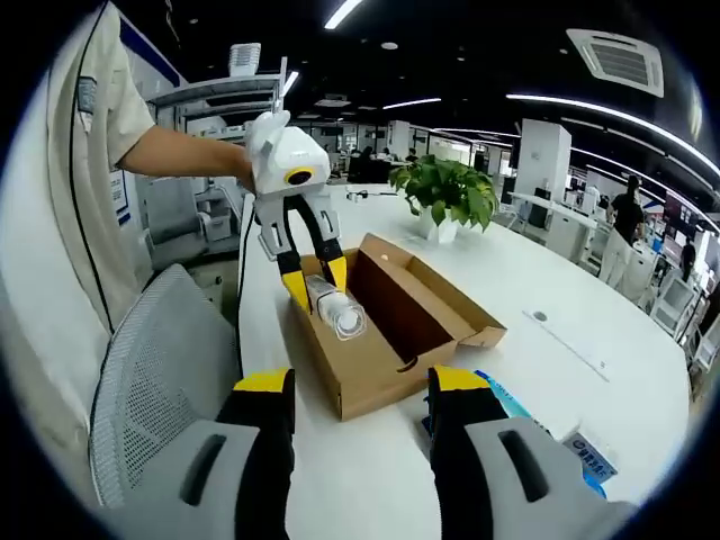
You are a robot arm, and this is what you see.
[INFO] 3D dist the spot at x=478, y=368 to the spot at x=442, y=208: 46 cm.
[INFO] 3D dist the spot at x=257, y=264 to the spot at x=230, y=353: 31 cm.
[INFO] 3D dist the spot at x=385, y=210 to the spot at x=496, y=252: 57 cm.
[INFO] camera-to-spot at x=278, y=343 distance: 36 cm.
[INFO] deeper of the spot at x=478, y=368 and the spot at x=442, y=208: The spot at x=442, y=208.
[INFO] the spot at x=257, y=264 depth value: 60 cm.
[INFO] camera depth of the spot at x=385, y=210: 112 cm.
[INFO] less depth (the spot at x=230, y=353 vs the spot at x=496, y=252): The spot at x=230, y=353.
